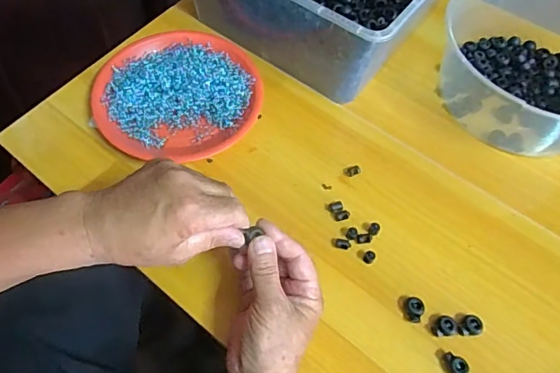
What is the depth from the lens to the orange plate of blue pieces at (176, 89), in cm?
58.4
